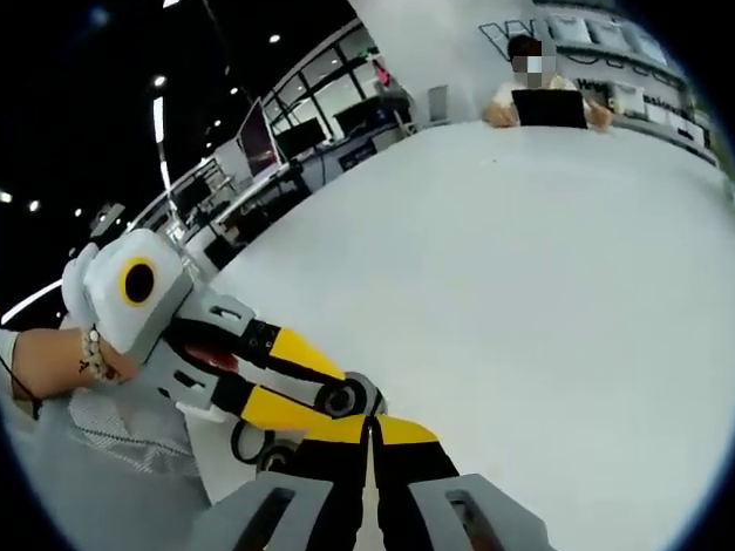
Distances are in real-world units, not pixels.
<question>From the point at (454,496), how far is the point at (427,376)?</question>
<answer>Approximately 0.100 metres.</answer>
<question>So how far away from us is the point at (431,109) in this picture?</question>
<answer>Maybe 1.828 metres.</answer>
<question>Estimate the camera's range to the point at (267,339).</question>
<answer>It's roughly 0.139 metres from the lens.</answer>
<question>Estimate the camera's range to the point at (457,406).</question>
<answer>Estimated at 0.119 metres.</answer>
